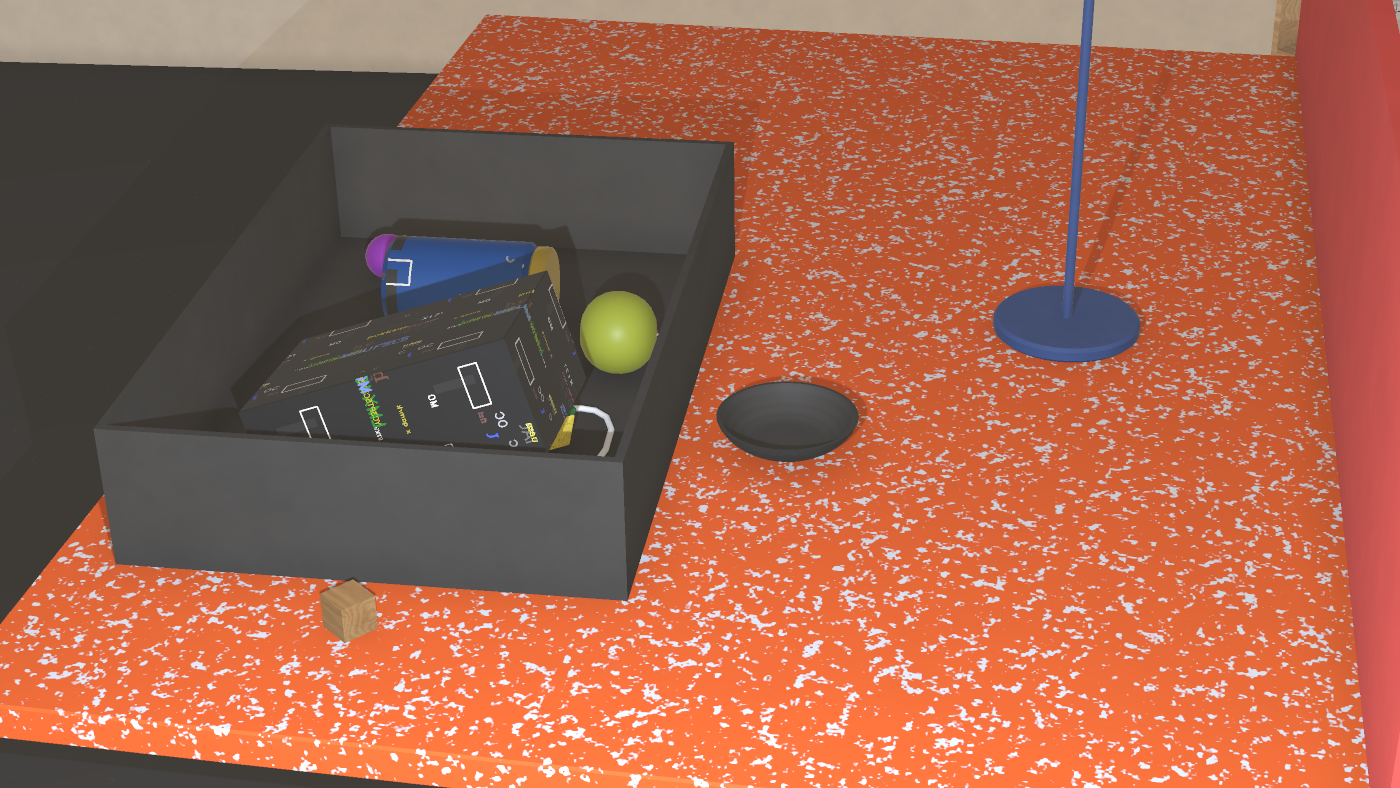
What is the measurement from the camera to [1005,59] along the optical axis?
2688 mm

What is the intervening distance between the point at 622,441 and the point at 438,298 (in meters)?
0.419

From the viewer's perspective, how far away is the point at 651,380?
1.763m

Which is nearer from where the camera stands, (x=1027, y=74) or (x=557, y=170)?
(x=557, y=170)

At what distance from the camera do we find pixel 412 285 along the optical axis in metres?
2.042

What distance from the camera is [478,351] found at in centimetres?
169.2

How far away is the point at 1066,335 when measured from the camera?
80.52 inches

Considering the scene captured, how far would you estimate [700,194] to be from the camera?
2196mm

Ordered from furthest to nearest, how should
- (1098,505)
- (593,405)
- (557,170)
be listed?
1. (557,170)
2. (593,405)
3. (1098,505)

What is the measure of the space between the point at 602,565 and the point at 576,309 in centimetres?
47.8

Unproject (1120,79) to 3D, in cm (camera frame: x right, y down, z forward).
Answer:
(48.1, -36.0, 262.7)

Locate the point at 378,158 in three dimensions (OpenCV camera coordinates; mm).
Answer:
(-312, -229, 2228)

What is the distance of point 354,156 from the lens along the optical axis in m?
2.231

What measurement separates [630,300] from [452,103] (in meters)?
0.689

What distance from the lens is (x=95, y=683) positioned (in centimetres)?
163.0

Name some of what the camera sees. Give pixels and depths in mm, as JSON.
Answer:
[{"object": "bowl", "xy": [787, 420], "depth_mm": 1938}]

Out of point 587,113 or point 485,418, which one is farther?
point 587,113

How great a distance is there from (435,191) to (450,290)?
0.749 feet
